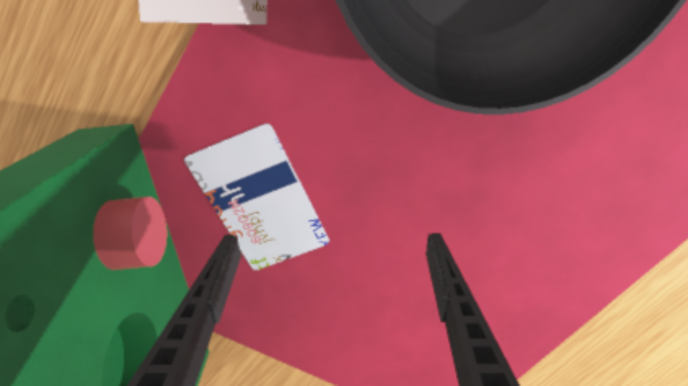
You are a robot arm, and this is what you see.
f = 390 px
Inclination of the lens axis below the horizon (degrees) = 63
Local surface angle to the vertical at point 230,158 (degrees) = 90
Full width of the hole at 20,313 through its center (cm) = 1
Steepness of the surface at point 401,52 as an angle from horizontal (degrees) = 54
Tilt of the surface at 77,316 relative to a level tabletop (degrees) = 90
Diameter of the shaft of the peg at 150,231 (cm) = 3
